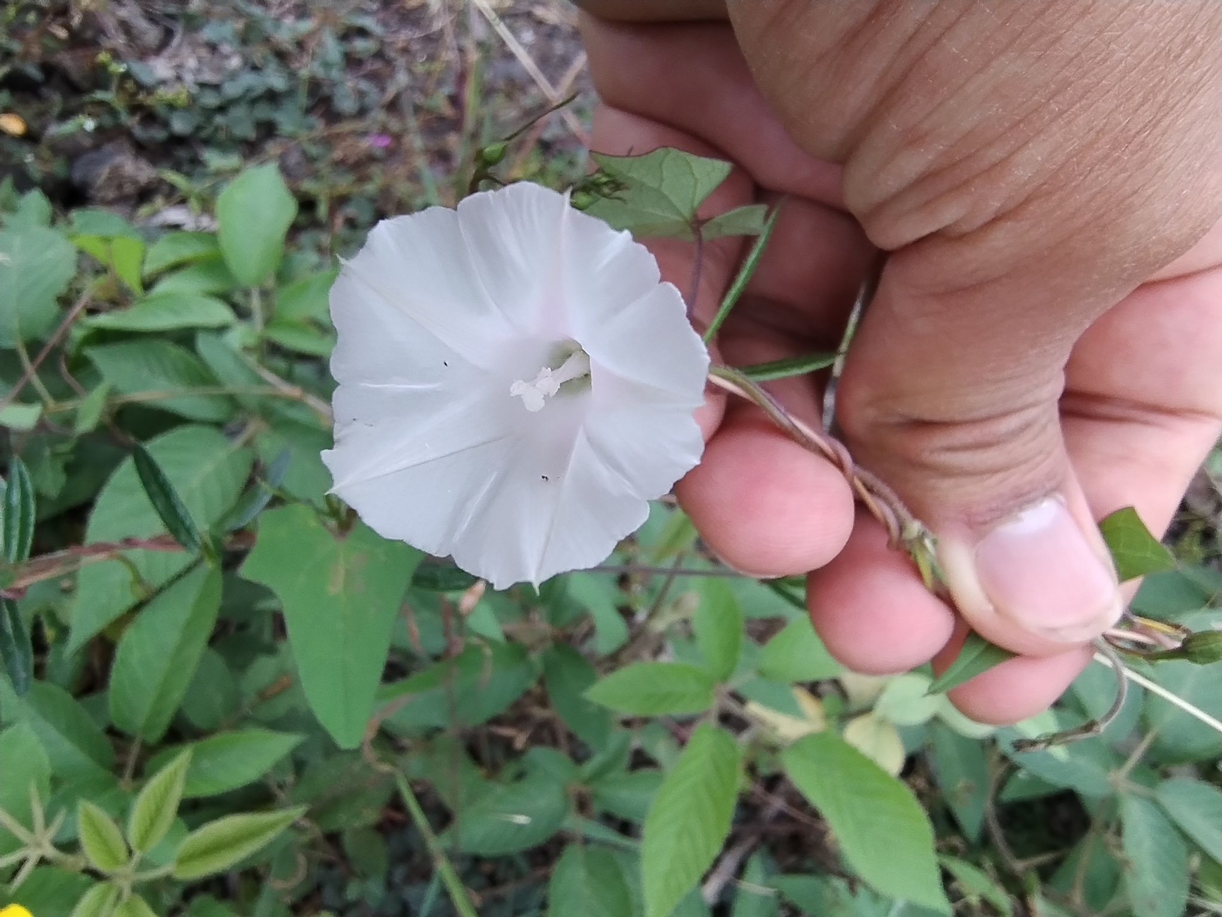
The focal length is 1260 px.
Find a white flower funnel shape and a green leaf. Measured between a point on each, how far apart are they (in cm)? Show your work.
White flower funnel shape: pixel (510, 385), depth ≈ 18.6 cm
Green leaf: pixel (333, 609), depth ≈ 19.8 cm
Offset in the image plane ≈ 4.5 cm
Depth offset = 19.8 − 18.6 = 1.2 cm
Straight-line distance = √(offset in the image plane² + depth offset²) = √(4.5² + 1.2²) = 4.7 cm
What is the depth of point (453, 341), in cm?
18.0
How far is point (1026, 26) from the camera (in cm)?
16.7
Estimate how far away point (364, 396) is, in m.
0.181
